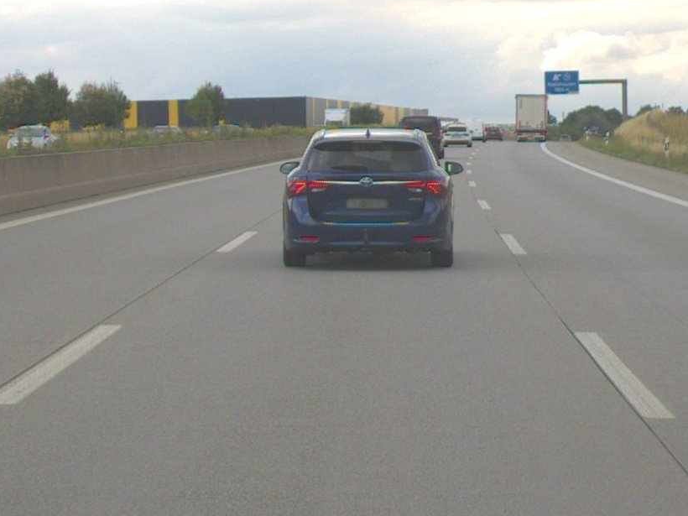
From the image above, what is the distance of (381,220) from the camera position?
27612mm

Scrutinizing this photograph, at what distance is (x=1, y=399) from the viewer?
15.5 metres

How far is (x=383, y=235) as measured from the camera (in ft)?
90.3

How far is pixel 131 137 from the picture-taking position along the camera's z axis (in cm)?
7119

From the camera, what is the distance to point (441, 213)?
1088 inches

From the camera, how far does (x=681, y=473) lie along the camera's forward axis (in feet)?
41.1

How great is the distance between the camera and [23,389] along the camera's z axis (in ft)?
53.0

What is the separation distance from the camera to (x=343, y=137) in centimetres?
2825
